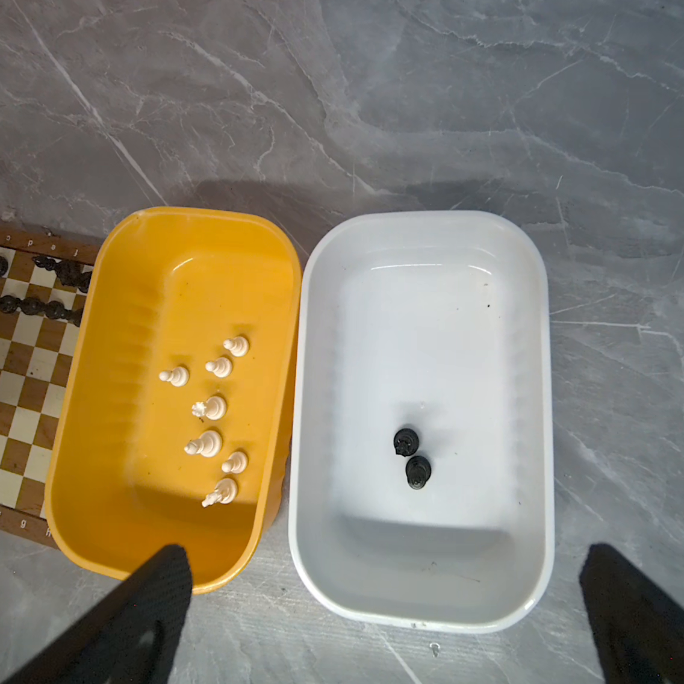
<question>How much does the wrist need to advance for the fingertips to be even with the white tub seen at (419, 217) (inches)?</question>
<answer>About 8.6 inches, forward only.</answer>
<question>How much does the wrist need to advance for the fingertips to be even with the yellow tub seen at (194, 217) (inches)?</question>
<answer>About 9.7 inches, forward only.</answer>
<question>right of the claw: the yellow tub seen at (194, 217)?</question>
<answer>no</answer>
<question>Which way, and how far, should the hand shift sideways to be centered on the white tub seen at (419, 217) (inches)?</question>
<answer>Just about 1.1 inches right.</answer>
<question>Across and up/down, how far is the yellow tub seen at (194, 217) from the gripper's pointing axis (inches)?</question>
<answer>Shift 5.4 inches left and 0.9 inches up.</answer>
